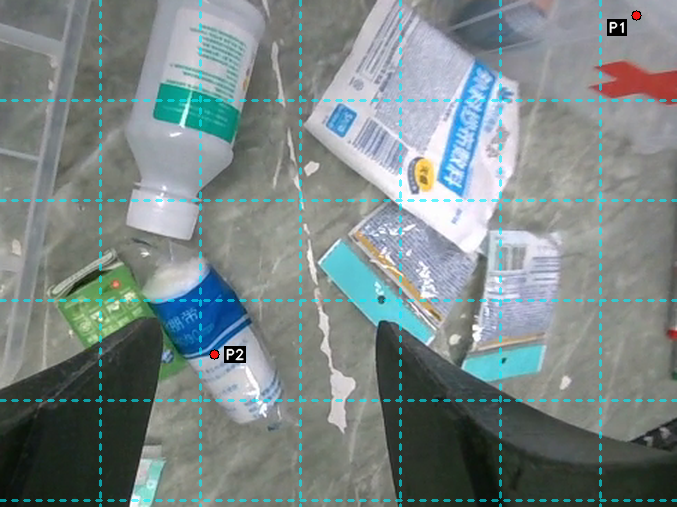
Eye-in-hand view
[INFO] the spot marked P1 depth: 212 mm
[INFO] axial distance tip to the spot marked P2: 45 mm
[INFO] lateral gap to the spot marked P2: left 35 mm
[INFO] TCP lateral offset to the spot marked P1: right 135 mm
